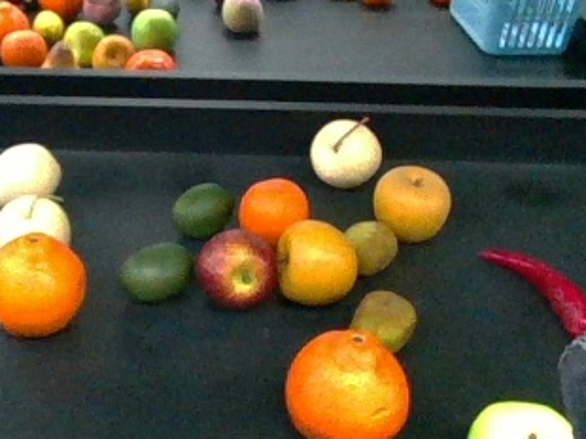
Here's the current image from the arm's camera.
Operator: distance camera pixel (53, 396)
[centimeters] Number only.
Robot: 64.5
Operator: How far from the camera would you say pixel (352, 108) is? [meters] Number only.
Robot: 1.024
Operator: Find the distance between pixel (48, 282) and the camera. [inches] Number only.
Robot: 26.4
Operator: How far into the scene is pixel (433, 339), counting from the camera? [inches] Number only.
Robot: 29.3
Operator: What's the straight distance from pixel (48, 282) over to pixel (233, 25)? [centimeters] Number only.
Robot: 85.8
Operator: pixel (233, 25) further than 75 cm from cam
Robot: yes
